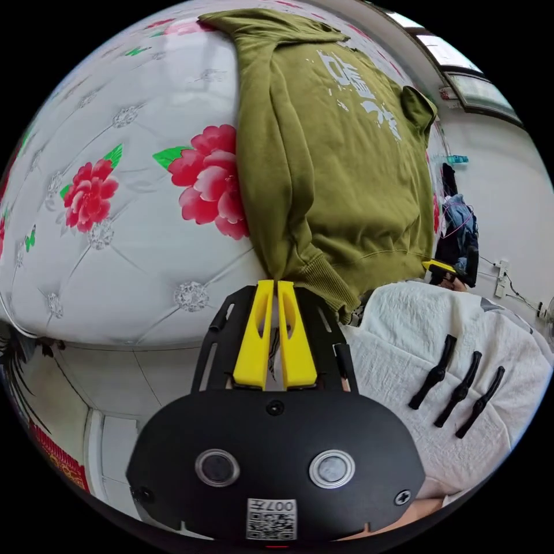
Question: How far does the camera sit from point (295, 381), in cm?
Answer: 6.1 cm.

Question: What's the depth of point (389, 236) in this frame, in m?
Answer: 0.243 m.

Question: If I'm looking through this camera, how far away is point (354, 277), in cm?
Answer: 21.5 cm.

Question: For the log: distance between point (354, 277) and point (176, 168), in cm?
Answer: 24.7 cm.

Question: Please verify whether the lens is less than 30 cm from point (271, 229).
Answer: Yes.

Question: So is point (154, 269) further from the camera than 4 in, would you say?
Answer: Yes.

